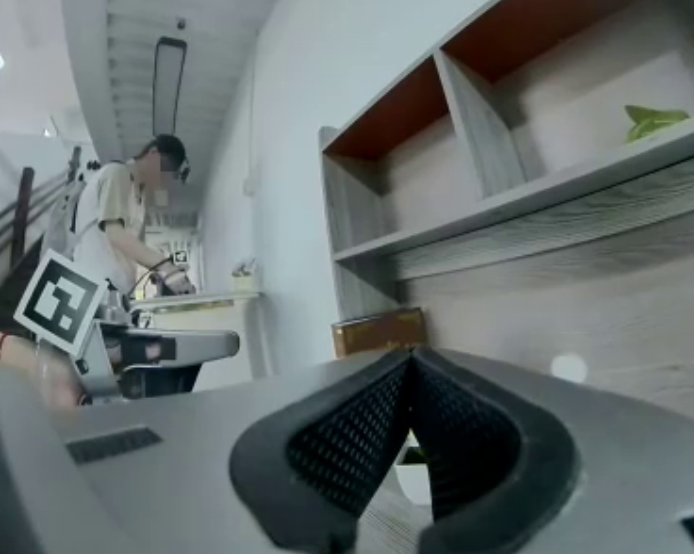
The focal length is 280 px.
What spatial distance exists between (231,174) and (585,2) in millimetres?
2235

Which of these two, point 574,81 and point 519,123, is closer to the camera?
point 574,81

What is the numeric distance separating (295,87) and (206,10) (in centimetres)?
132.8

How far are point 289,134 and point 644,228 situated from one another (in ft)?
3.641

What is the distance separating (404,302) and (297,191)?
0.622 m

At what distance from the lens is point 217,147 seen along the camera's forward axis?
2715 millimetres

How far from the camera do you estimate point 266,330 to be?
142.7 cm

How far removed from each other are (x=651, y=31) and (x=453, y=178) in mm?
355

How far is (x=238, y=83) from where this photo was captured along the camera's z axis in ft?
6.579

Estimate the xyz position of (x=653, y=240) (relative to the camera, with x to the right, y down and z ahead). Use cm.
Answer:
(32.2, -1.9, 19.7)

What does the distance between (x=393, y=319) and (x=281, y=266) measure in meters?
0.754

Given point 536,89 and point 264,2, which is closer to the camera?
point 536,89

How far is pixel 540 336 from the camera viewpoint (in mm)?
335

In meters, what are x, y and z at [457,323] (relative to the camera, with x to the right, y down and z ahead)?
(0.178, 0.082, 0.455)

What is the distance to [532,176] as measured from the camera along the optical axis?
0.304 metres

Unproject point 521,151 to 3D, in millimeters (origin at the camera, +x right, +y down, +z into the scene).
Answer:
(233, -163, 310)

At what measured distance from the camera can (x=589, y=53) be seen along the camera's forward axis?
0.646 feet

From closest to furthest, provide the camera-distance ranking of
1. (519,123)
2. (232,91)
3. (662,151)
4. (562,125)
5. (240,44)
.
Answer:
1. (662,151)
2. (562,125)
3. (519,123)
4. (240,44)
5. (232,91)

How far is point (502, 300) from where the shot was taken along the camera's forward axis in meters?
0.377

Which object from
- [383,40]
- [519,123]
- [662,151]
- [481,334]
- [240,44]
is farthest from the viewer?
[240,44]

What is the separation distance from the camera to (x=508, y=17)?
7.81 inches

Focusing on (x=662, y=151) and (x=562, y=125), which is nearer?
(x=662, y=151)

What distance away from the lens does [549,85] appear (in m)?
0.254
